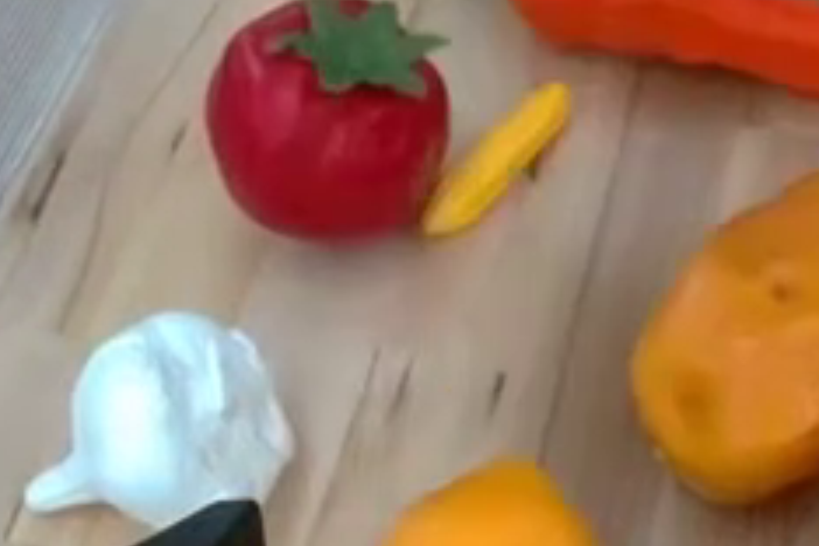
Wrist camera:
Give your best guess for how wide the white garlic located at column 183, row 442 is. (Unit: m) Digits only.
0.052
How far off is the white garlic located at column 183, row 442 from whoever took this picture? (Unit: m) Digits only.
0.267
